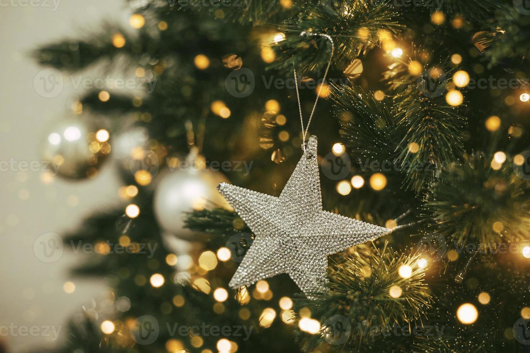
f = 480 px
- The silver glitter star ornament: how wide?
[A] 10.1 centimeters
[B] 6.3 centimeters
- [A]
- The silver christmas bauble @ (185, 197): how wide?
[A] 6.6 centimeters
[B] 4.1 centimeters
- [A]
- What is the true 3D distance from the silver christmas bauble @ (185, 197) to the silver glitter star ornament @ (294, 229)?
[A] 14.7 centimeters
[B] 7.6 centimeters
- [A]
